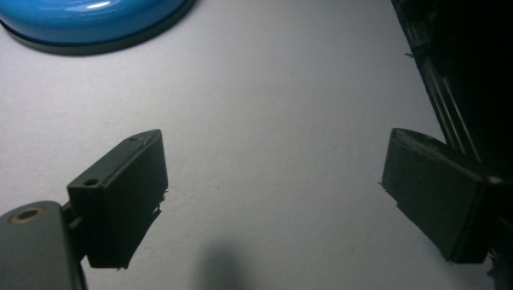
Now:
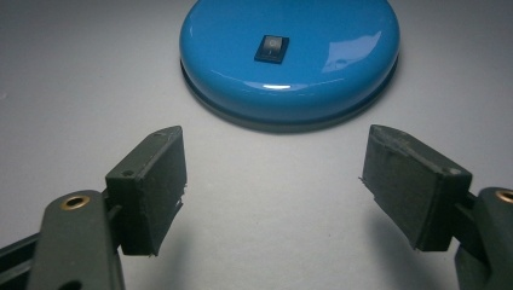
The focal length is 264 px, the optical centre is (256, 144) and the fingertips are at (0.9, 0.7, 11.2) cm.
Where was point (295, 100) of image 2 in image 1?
[109, 17]
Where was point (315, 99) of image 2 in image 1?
[124, 13]
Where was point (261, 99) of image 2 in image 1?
[79, 21]
